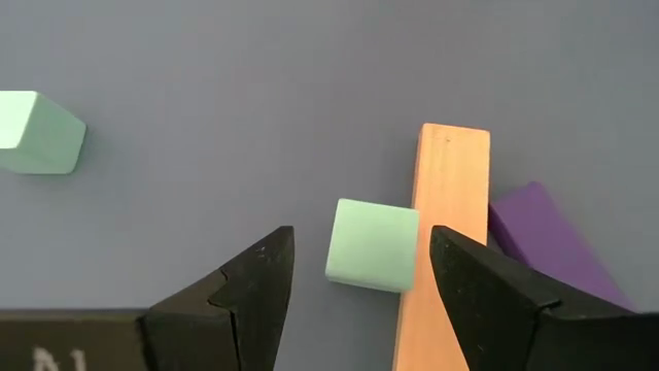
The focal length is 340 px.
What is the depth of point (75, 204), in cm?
16.0
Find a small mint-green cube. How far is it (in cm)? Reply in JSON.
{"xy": [373, 244], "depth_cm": 11.5}
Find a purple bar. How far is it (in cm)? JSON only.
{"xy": [551, 242], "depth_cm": 12.7}
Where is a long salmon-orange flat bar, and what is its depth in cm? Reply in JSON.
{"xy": [451, 186], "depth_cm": 13.4}
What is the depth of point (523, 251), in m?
0.128
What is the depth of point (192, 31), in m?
0.192
